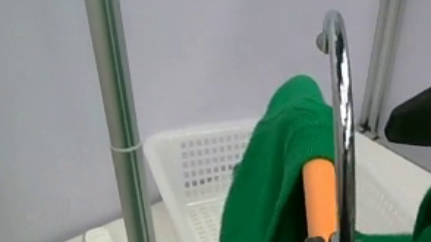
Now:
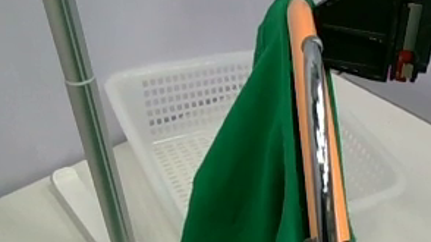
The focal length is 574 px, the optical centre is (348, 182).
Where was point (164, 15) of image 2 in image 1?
[207, 78]
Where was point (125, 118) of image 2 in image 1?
[162, 178]
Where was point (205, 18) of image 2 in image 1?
[247, 82]
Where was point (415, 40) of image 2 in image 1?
moved
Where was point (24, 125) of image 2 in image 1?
[61, 183]
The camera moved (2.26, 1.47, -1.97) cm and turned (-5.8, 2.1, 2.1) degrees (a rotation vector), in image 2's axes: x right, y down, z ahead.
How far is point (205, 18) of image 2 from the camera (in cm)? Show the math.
In image 1: (247, 82)
Lens distortion: small
Without the rotation = (247, 82) rotated by (5.8, -2.1, -2.1) degrees = (218, 24)
Parallax in x = 218 - 205 = 13 px
Pixels from centre = 218 - 348 = -130 px
Depth = (focal length × move right - pixels from centre × move ahead) / parallax = (574 × 2.26 - (-130) × (-1.97)) / 13 = (1297.24 - 256.1) / 13 = 1041.14 / 13 = 80.1 cm
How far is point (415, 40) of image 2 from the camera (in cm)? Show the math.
In image 1: it moved, so can't triangulate
Depth ≈ 34.5 cm
